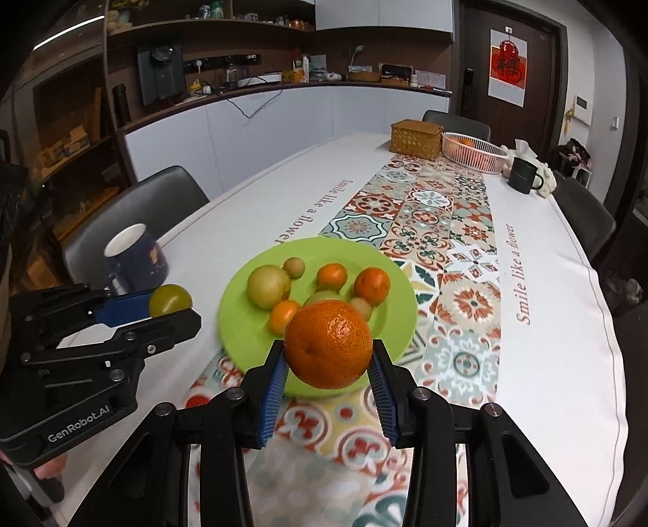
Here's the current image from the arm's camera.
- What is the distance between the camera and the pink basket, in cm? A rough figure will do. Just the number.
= 61
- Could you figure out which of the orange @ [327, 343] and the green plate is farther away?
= green plate
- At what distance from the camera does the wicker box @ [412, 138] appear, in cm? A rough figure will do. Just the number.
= 67
